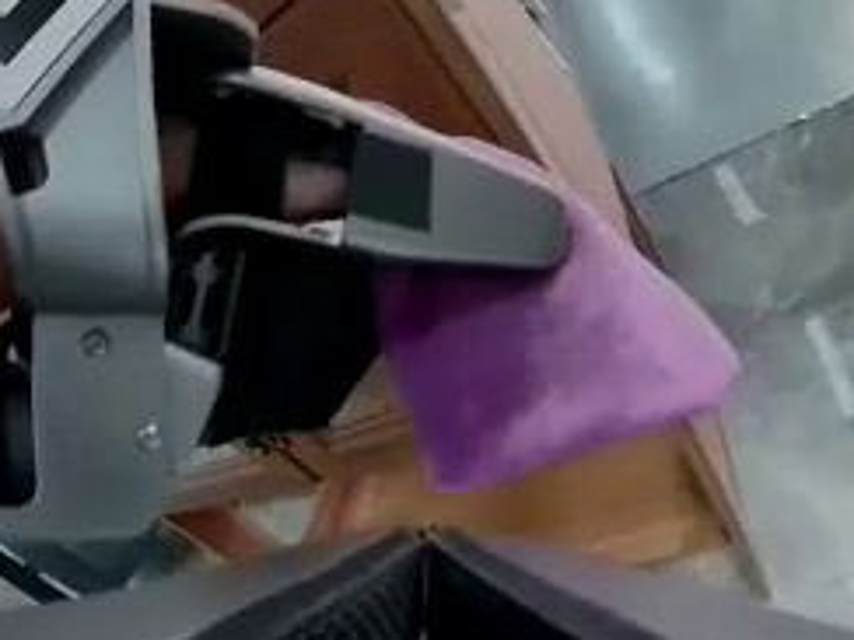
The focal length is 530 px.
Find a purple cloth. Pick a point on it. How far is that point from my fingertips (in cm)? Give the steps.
Where the fingertips would meet: at (388, 530), depth ≈ 10.7 cm
Purple cloth: at (509, 372), depth ≈ 15.5 cm
Forward = object depth - fingertip depth = 15.5 - 10.7 = 4.8 cm
Right of the fingertips ≈ 3.3 cm
Down from the fingertips ≈ -2.6 cm
Straight-line distance = √(forward² + right² + down²) = √(4.8² + 3.3² + (-2.6)²) = 6.4 cm
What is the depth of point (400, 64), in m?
0.214
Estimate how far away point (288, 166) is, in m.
0.126
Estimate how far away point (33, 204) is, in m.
0.097
